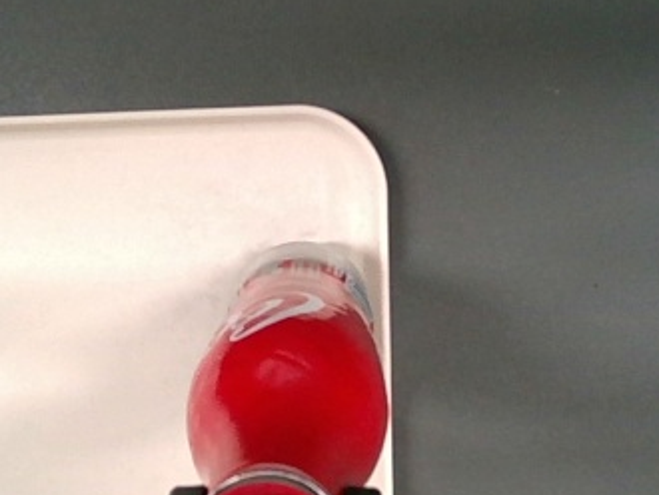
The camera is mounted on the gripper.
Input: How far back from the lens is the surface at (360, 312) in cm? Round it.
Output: 24 cm
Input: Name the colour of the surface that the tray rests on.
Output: The surface is dark grey.
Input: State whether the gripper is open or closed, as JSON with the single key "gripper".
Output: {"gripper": "open"}
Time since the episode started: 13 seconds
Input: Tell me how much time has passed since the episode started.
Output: 13 seconds
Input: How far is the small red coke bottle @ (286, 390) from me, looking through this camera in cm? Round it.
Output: 17 cm
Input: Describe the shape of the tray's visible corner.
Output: The tray's visible corner is rounded.
